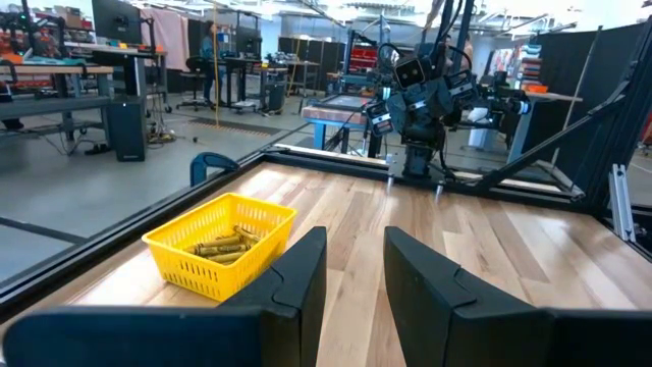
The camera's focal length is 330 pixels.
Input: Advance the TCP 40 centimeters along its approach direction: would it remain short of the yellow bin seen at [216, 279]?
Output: No.
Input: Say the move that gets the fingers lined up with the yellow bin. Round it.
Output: Left 12 centimeters, then down 14 centimeters.
